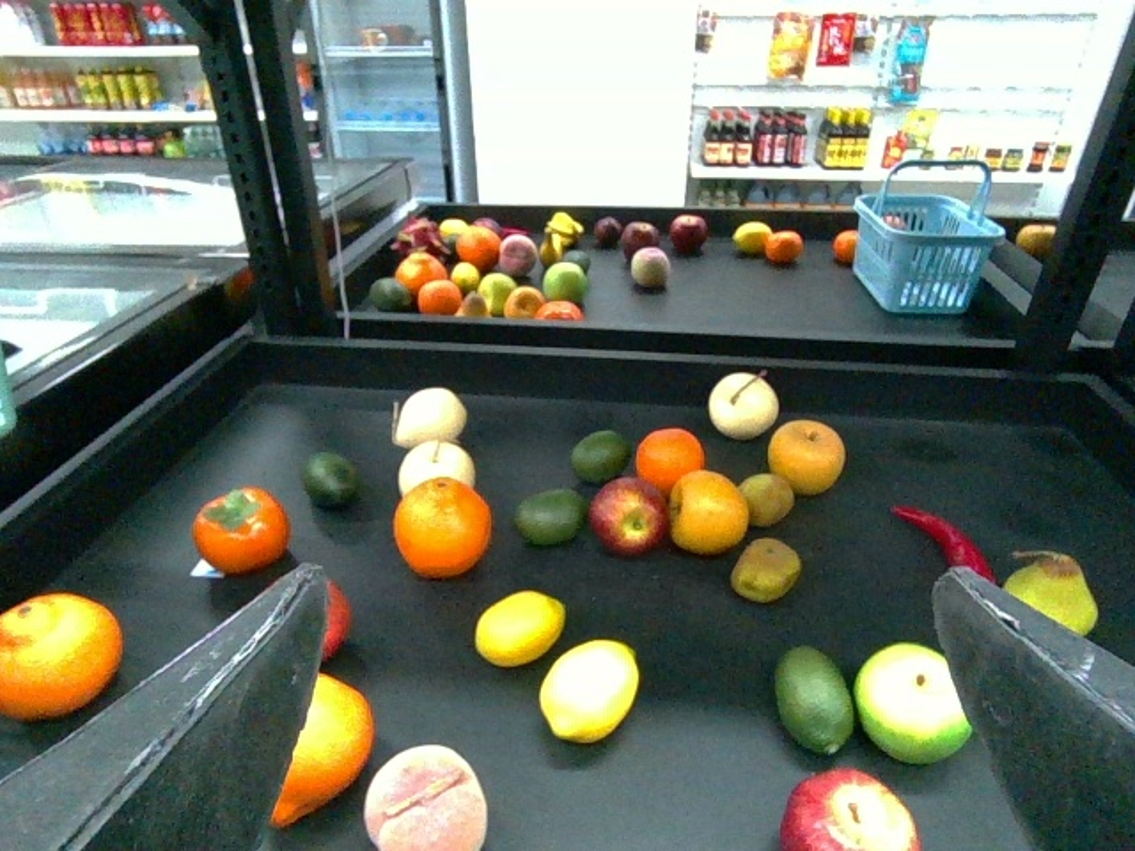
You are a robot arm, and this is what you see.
**How wide does the hand have to open to take the lemon located at x=522, y=624 (meters)? Round it.**
about 0.08 m

**Can you measure the peach located at x=422, y=805 to the tray located at x=1022, y=460 (meters)? Round it.**
about 0.83 m

**If you measured from the camera, would the basket or the lemon located at x=522, y=624 be closer?**
the lemon

